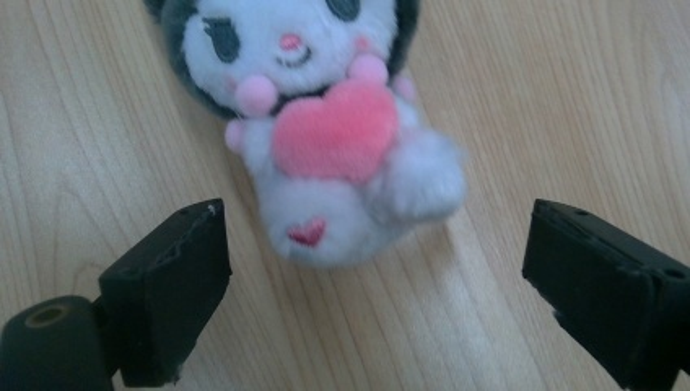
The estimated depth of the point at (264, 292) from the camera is 12 cm.
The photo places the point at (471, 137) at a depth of 14 cm.
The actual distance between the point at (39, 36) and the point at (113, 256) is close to 8 cm.
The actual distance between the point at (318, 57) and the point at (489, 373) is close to 12 cm.
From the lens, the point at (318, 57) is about 9 cm away.
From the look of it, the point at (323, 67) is 9 cm from the camera.
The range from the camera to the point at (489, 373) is 13 cm.
